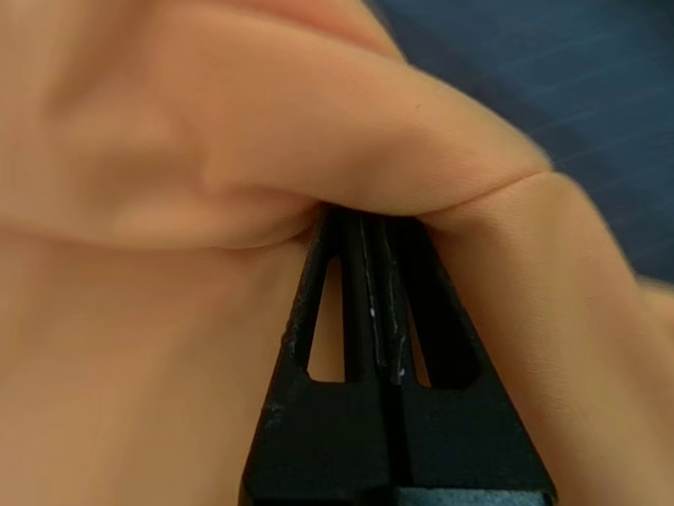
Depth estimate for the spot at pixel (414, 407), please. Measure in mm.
81 mm.
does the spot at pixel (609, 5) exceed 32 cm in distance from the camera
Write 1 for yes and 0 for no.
0
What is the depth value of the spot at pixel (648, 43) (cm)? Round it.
15 cm.
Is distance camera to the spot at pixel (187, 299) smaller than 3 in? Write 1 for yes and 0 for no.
0
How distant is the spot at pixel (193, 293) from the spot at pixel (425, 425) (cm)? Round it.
7 cm.
